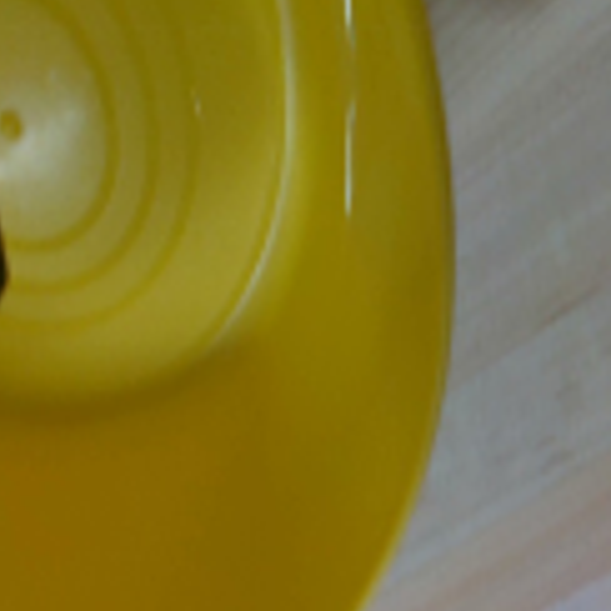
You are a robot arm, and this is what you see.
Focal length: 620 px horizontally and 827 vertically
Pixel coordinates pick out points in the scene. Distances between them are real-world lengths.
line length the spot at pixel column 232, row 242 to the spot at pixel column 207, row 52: 2.5cm.
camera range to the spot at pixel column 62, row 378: 11.7cm.
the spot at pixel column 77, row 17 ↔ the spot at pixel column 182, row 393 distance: 5.1cm.
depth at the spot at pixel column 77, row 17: 9.7cm.
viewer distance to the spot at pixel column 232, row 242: 11.0cm.
